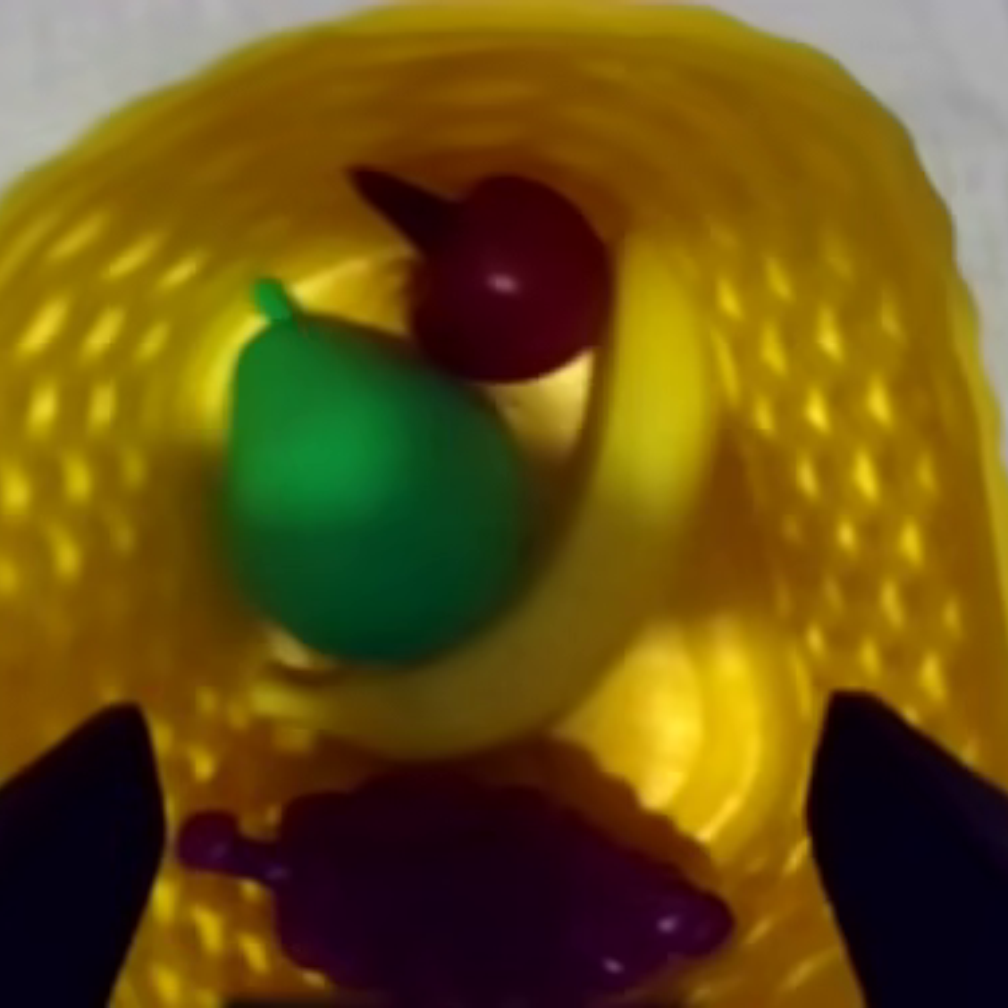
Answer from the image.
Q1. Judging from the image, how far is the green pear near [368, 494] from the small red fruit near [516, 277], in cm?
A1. 5.4 centimeters

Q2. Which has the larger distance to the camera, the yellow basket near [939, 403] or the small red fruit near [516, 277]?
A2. the small red fruit

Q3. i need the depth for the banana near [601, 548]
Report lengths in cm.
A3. 23.1 centimeters

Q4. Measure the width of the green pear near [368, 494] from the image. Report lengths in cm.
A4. 6.6 centimeters

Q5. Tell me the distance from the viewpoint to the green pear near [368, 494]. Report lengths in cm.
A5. 20.1 centimeters

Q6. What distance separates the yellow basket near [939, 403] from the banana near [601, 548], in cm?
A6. 8.4 centimeters

